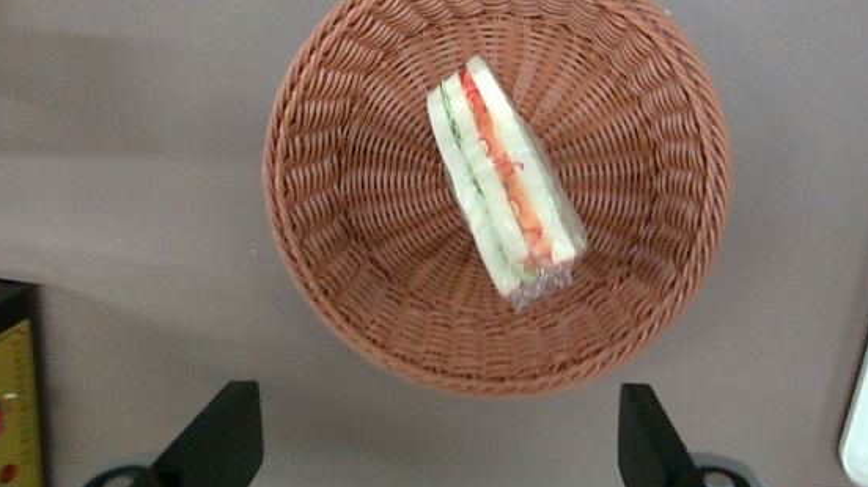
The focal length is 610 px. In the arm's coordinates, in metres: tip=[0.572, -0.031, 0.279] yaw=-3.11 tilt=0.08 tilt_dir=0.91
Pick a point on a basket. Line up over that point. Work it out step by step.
Basket: pixel (603, 74)
Going straight down, the gripper lands at: (481, 222)
Gap right in the picture: about 0.076 m
Gap up in the picture: about 0.076 m
Picture right, in the arm's axes = (cos(yaw), sin(yaw)) = (cos(-3.11), sin(-3.11)) = (-1.000, -0.032)
Picture up, in the arm's axes = (-sin(yaw), cos(yaw)) = (0.032, -1.000)
Move = gap right * picture right + gap up * picture up = 0.076 * (-1.000, -0.032) + 0.076 * (0.032, -1.000) = (-0.074, -0.078) m
Goal = tip + move = (0.572, -0.031) + (-0.074, -0.078) = (0.498, -0.109) m
Distance to move = sqrt((-0.074)^2 + (-0.078)^2) = 0.108 m
Already lined up (within 0.02 m)? 0.108 >= 0.02, so no
